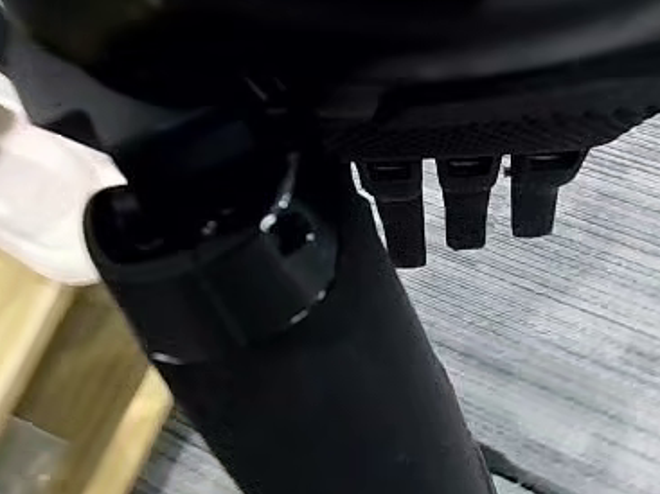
> I need the actual distance from point <328, 300> to point <605, 331>, not the on-screen one. Tell me briefly.
distance from point <328, 300> to point <605, 331> is roughly 51.8 centimetres
> Report the point-to-point distance between point <346, 426> and point <544, 367>. Tell me briefly.
From point <346, 426> to point <544, 367> it is 49.4 centimetres.
> Compute the depth of point <544, 367> in camera coordinates. Tell me briefly.
The depth of point <544, 367> is 50.7 centimetres.
> Measure point <421, 392> to point <340, 309>, straight line. Tell me briefly.
The vector from point <421, 392> to point <340, 309> has a length of 2.0 centimetres.
> Tell me how far into the scene point <328, 300> sits, measured from the camera. Tell me briefly.
Looking through the camera, point <328, 300> is about 6.4 centimetres away.
